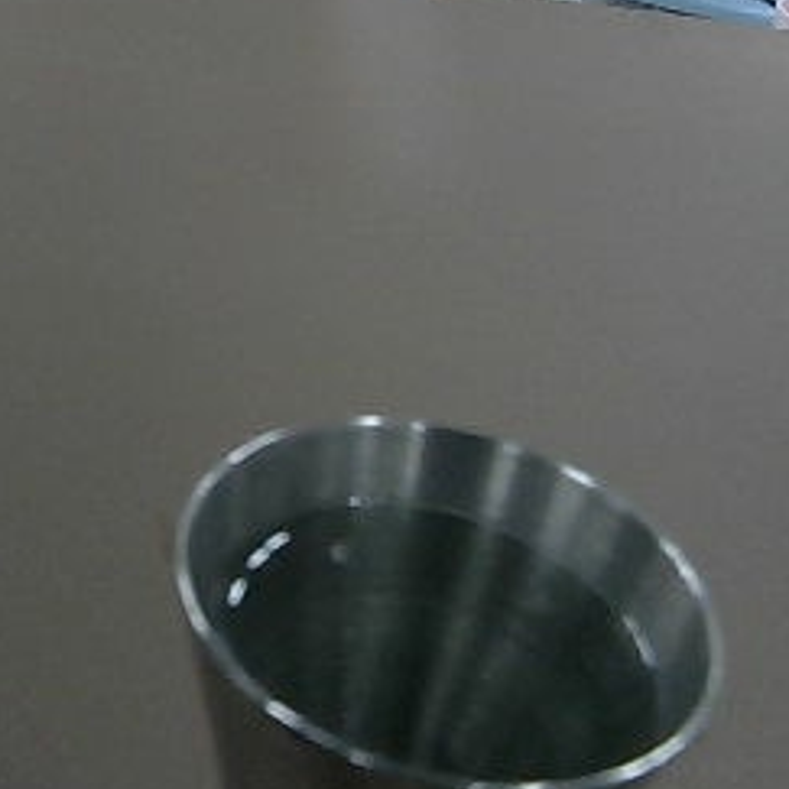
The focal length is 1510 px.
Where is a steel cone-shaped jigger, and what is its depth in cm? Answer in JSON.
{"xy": [456, 651], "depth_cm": 15.0}
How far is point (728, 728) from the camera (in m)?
0.284
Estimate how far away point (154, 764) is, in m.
0.259
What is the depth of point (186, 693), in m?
0.275
